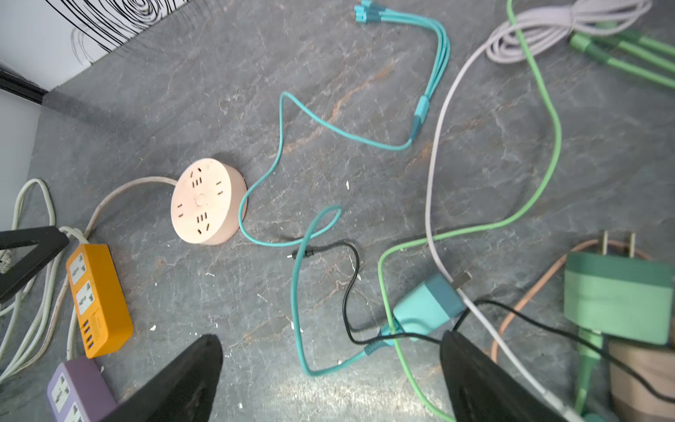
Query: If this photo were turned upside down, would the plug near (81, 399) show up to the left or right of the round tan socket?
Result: right
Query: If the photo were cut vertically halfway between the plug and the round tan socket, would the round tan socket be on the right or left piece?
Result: right
